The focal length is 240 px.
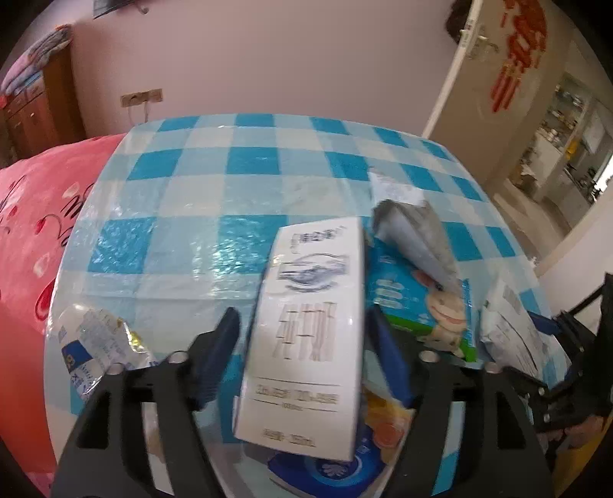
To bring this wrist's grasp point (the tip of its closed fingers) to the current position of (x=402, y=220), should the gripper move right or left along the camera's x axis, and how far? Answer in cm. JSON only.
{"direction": "right", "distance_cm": 6.2}

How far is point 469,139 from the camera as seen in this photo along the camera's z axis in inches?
36.29

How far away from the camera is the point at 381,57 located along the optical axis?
0.879 metres

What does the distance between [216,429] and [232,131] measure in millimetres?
304

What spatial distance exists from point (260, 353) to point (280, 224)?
0.113 m

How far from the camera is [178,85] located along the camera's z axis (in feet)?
3.192

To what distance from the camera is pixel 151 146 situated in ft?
0.738

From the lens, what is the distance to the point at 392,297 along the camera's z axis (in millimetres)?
137

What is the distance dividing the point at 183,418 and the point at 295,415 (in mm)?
44

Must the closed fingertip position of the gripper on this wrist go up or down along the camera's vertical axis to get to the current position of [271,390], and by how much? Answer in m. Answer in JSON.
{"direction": "down", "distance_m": 0.022}

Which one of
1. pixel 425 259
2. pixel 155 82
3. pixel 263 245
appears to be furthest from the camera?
pixel 155 82

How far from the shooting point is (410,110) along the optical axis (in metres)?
1.130

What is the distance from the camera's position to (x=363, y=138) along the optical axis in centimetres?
31.7

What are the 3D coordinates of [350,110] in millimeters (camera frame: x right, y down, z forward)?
(273, -810, 1174)

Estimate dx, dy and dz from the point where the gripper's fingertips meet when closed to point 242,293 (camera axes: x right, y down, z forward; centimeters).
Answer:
(-3.9, -0.7, 1.7)

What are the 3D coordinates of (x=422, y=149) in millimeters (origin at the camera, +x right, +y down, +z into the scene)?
(214, -182, 354)

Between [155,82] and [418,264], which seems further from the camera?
[155,82]

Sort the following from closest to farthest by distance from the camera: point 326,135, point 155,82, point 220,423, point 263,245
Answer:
point 220,423 → point 263,245 → point 326,135 → point 155,82

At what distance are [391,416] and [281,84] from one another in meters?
1.382

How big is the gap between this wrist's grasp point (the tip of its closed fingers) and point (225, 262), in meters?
0.066

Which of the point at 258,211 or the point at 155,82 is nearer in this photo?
the point at 258,211

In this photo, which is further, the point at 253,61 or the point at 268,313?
the point at 253,61

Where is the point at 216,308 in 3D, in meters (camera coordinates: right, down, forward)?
(-0.054, 0.036, 0.138)

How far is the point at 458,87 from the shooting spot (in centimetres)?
66.5

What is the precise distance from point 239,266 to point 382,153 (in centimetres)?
25.9

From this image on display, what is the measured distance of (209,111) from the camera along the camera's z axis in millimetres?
1146

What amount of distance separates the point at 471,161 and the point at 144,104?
204.2 centimetres
